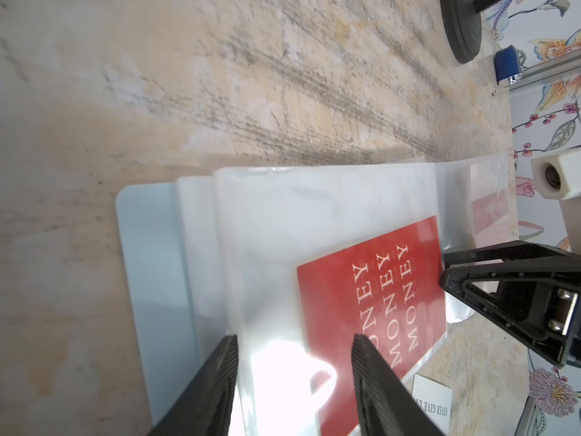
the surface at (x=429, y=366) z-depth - 8.7 inches
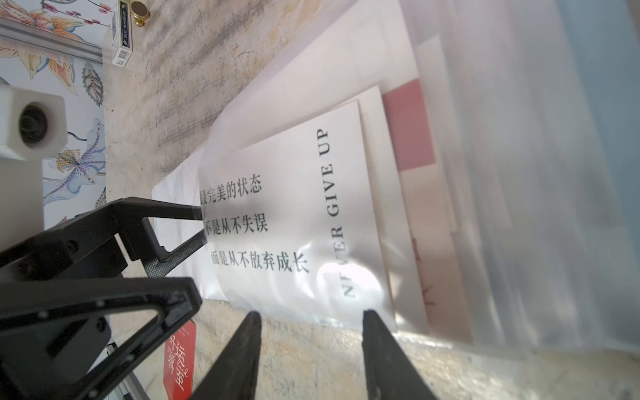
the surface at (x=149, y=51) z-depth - 14.8 inches
